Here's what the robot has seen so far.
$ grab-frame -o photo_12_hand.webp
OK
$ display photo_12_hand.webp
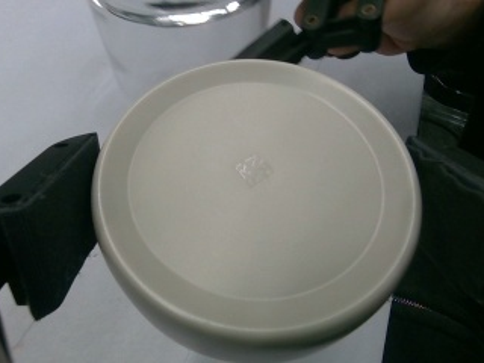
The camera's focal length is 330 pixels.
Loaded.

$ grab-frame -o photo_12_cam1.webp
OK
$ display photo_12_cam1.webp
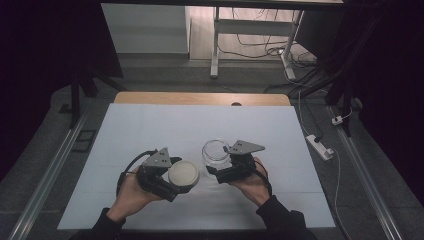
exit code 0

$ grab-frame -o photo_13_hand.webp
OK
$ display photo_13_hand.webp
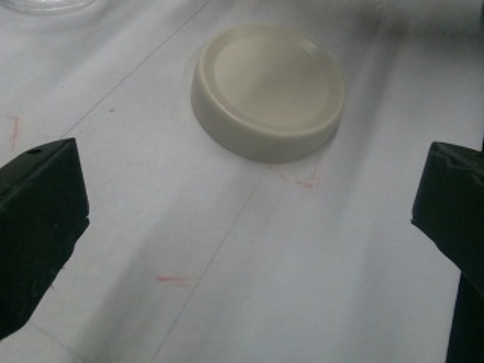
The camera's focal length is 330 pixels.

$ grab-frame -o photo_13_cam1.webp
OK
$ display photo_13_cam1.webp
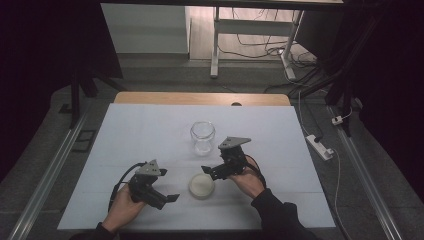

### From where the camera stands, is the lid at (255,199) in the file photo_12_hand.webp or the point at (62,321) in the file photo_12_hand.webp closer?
lid at (255,199) in the file photo_12_hand.webp

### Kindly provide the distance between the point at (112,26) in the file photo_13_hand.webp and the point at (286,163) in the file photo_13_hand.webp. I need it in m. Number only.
0.133

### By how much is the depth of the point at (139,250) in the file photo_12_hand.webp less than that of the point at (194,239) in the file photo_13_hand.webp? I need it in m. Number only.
0.076

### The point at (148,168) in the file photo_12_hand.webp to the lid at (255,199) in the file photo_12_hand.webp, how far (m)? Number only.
0.027

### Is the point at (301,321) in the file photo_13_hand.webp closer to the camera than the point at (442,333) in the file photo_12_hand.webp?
Yes.

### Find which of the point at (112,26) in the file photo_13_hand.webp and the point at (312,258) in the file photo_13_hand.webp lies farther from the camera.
point at (112,26) in the file photo_13_hand.webp

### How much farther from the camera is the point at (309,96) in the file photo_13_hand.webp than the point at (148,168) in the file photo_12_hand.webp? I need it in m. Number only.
0.094

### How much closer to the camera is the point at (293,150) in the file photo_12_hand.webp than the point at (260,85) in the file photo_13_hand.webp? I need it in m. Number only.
0.087

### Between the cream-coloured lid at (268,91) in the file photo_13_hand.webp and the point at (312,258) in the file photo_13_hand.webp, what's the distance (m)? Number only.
0.086

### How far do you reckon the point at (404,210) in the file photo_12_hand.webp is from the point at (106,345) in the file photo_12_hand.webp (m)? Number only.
0.186

